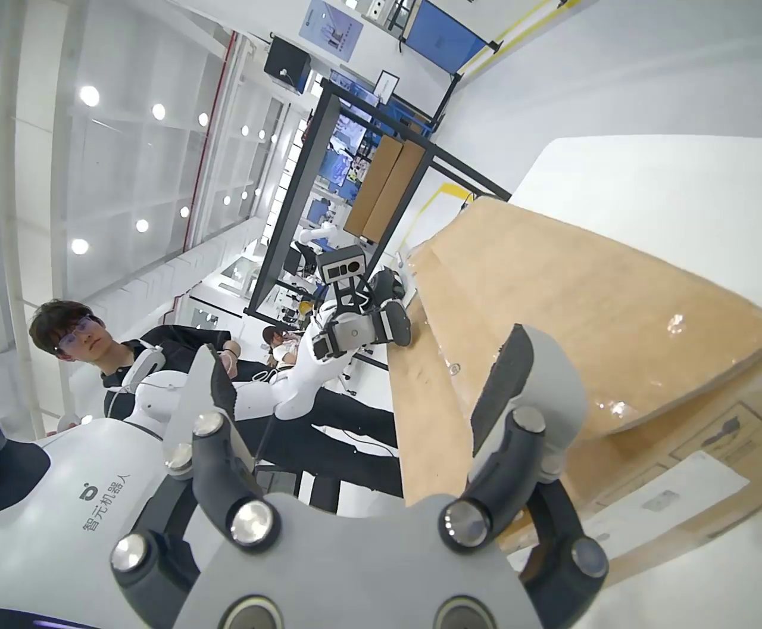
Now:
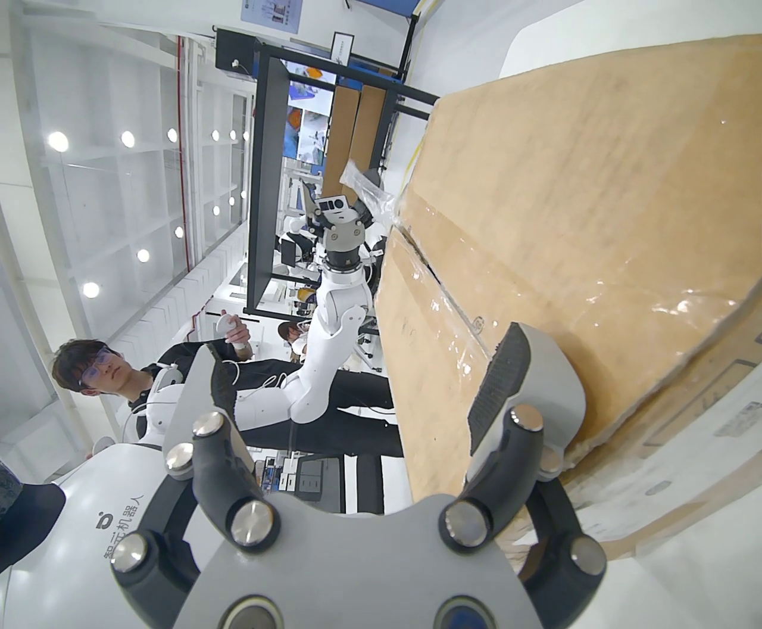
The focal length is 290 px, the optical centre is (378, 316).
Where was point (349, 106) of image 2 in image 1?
[390, 154]
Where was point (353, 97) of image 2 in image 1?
[396, 148]
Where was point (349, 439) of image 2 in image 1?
[316, 456]
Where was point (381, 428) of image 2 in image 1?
[349, 453]
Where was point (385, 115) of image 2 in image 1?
[419, 171]
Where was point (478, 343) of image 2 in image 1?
hidden
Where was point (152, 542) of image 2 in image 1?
on the gripper
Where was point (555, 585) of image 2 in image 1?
on the gripper
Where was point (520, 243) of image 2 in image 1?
hidden
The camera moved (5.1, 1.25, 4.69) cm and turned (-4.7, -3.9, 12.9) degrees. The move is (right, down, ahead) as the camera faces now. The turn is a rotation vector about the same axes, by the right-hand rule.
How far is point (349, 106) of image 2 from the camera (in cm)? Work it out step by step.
In image 1: (390, 154)
Lens distortion: too large to triangulate
Depth by eye ≈ 74.4 cm
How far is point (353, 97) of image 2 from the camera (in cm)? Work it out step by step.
In image 1: (396, 148)
Lens distortion: too large to triangulate
Depth by eye ≈ 73.3 cm
